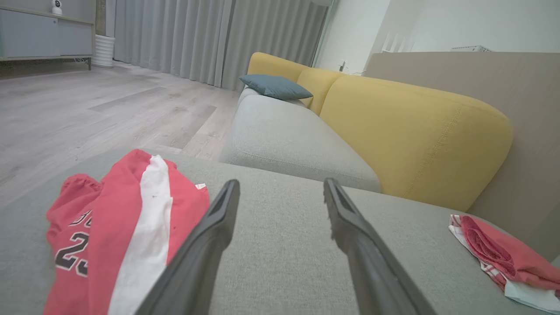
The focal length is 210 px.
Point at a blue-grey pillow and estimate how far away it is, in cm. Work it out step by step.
Position in the image: (274, 86)
Endpoints: (240, 77), (312, 96)
Size in pixels = √((312 − 240)² + (96 − 77)²) = 74 px
True size ≈ 64.3 cm
Distance = focal length × true size ÷ size in pixels = 210 × 64.3 ÷ 74 = 182.5 cm
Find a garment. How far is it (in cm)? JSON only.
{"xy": [123, 220], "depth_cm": 19.7}
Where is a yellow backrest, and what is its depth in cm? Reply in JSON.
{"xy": [430, 136], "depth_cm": 65.3}
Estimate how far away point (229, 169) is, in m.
0.450
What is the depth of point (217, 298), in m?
0.203
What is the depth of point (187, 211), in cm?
25.7
